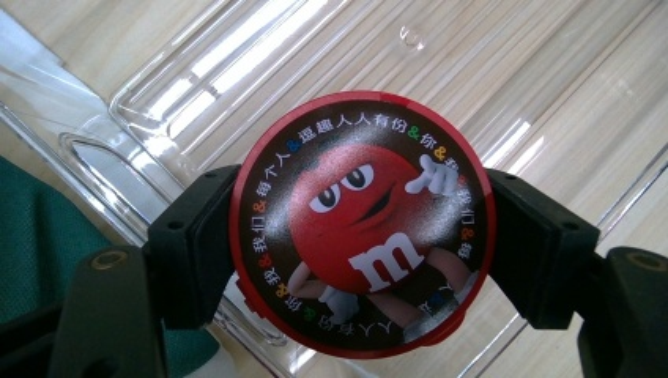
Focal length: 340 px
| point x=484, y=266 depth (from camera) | 3.1 in |
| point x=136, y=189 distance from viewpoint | 6.0 in |
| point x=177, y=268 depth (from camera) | 2.7 in |
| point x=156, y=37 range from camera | 6.2 in |
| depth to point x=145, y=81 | 6.2 in |
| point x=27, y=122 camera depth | 6.0 in |
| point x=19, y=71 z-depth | 6.0 in |
